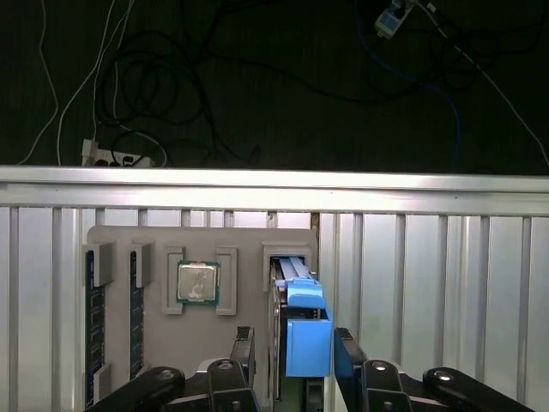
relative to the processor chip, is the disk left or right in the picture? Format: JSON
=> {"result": "right"}
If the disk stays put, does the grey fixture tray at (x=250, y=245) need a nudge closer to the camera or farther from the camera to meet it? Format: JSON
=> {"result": "closer"}
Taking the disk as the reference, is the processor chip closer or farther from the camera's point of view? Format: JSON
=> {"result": "farther"}
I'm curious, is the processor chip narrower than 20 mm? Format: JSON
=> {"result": false}
